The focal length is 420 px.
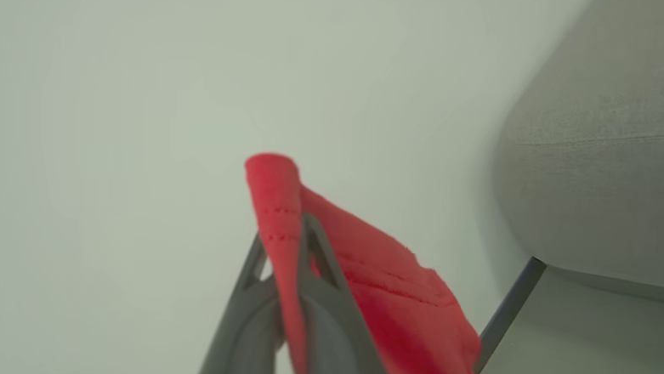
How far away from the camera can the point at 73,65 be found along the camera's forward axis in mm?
378

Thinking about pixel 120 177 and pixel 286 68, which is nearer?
pixel 120 177

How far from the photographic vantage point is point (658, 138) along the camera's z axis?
460mm

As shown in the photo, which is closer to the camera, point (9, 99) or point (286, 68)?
point (9, 99)

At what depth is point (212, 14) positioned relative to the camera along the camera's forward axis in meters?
0.448

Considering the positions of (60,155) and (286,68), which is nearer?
(60,155)

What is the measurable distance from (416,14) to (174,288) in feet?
1.616

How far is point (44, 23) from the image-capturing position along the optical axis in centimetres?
36.2

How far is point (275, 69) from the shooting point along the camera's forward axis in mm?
496

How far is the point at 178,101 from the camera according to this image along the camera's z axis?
0.438 meters

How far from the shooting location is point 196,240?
0.460 m

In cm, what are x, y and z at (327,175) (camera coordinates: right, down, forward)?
(-0.6, -1.5, 54.6)

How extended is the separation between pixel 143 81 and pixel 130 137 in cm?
6.0

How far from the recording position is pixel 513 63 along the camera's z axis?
0.726 metres

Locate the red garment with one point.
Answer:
(399, 314)

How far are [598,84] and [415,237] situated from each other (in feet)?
1.017

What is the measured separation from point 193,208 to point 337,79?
24.8 centimetres

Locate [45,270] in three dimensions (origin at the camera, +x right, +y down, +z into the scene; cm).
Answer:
(-27.5, 8.2, 38.1)
